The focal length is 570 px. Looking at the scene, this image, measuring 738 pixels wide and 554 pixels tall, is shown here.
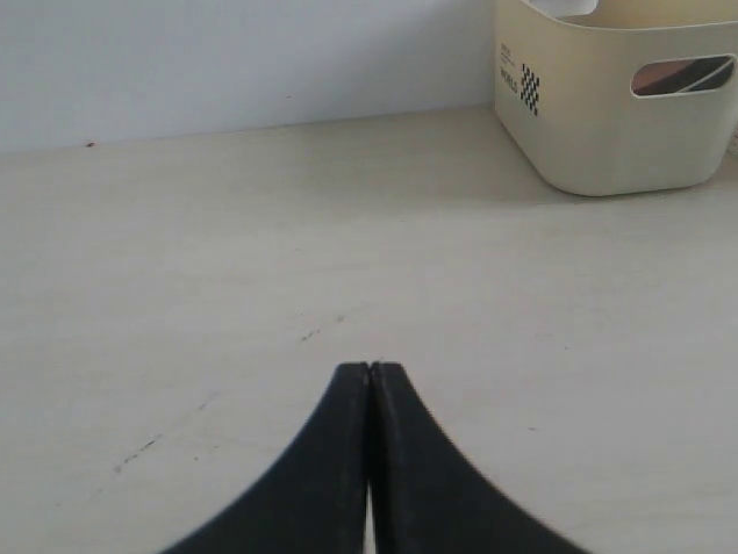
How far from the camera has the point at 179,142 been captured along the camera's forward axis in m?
0.63

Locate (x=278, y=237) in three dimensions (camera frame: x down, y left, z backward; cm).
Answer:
(-3.3, 7.5, -47.1)

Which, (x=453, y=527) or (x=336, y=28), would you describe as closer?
(x=453, y=527)

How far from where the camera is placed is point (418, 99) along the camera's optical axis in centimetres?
64.2

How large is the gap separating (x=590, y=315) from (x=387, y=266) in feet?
0.47

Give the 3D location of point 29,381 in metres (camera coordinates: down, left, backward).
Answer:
(0.065, 0.212, -0.363)

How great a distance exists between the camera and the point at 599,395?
324 millimetres

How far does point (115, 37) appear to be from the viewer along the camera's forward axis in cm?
56.4

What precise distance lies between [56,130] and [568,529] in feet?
2.03

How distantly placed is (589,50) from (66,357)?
414 mm

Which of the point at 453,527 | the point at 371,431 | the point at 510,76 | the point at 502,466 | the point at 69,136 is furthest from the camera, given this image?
the point at 69,136

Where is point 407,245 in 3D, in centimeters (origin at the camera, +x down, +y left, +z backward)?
(-2.5, -3.0, -45.0)

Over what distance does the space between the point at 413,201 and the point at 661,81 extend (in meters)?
0.21

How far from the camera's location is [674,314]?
0.37m

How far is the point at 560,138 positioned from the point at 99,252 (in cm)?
38.9

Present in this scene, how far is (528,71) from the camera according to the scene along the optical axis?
489mm

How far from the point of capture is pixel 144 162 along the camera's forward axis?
1.967ft

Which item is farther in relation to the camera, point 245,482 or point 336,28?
point 336,28

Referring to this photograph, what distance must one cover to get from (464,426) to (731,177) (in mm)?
362

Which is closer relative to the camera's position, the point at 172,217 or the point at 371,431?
the point at 371,431

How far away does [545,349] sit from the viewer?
13.93 inches

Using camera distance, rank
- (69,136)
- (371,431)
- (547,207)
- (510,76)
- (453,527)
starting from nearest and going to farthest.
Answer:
(453,527) → (371,431) → (547,207) → (510,76) → (69,136)

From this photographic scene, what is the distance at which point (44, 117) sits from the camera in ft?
2.00
